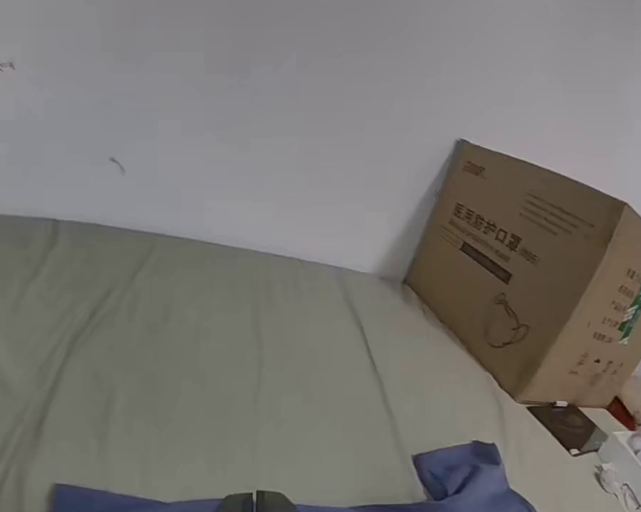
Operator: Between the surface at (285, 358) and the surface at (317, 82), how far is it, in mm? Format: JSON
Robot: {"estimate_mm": 728}
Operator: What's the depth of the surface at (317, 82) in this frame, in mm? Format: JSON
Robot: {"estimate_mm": 1027}
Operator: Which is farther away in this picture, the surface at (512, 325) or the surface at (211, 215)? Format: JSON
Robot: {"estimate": "surface at (211, 215)"}
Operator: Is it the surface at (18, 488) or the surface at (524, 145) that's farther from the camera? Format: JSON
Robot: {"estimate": "surface at (524, 145)"}
